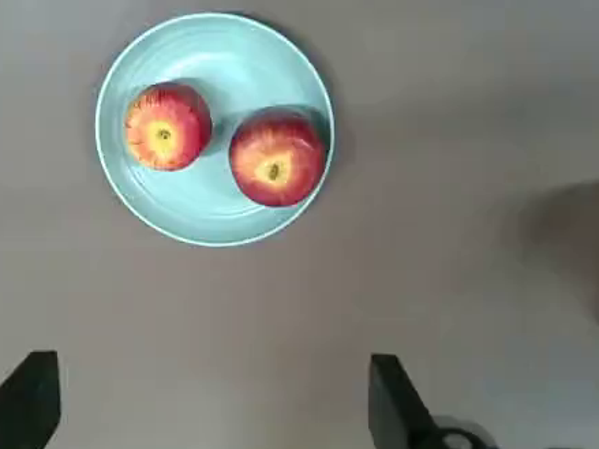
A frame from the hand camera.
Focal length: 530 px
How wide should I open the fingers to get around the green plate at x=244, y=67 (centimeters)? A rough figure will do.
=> Maybe 20 cm.
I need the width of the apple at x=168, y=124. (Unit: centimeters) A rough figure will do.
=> Somewhere near 7 cm.
